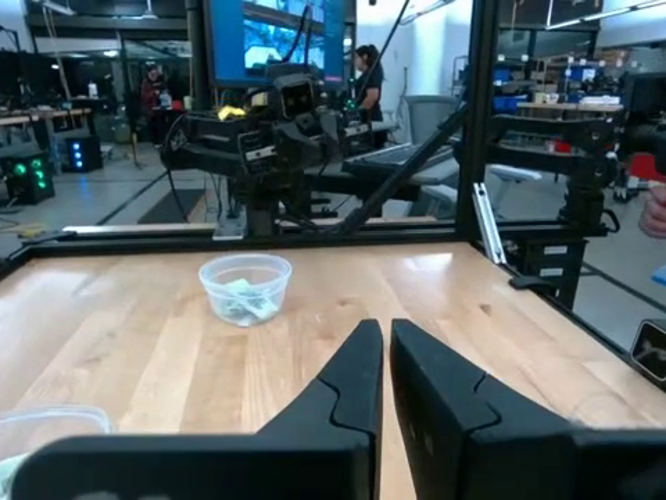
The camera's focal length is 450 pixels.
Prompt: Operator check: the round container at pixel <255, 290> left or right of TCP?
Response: Left.

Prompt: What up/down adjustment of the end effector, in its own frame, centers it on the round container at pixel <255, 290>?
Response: Down 15.3 centimetres.

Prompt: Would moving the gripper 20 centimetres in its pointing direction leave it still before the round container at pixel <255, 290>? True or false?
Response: True.

